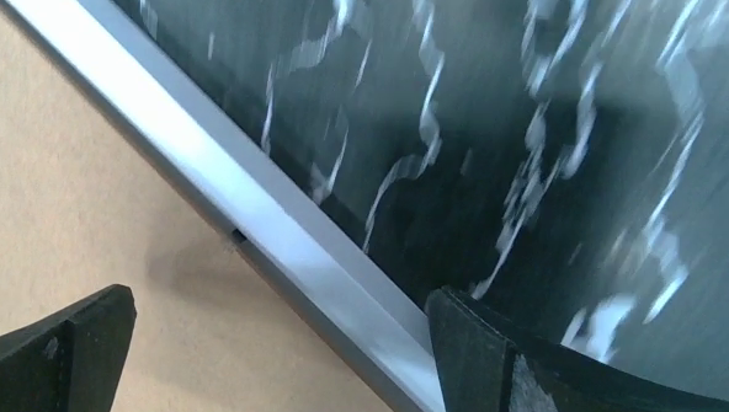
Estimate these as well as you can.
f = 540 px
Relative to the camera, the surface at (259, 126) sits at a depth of 15.1 cm.
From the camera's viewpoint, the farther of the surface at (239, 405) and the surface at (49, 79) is the surface at (239, 405).
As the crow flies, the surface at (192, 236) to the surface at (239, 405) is 6.6 cm.
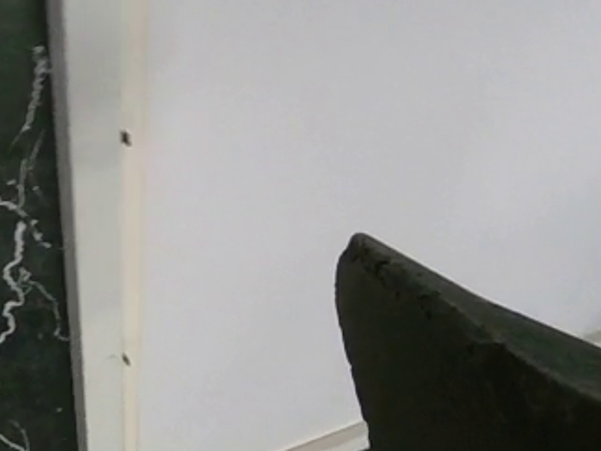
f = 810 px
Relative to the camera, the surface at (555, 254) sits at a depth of 43.3 cm.
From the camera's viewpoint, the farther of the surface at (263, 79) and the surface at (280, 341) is the surface at (280, 341).
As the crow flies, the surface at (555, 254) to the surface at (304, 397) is 14.4 cm.
